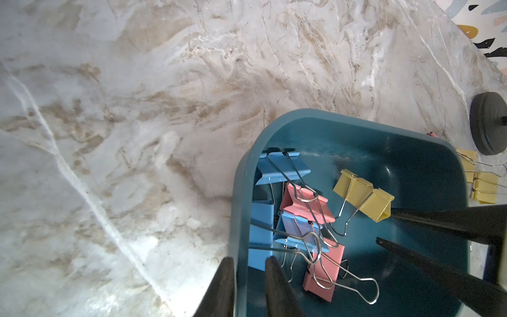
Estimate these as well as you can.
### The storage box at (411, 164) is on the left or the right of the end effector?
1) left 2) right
2)

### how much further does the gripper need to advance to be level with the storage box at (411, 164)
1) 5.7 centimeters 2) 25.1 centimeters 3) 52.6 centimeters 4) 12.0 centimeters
4)

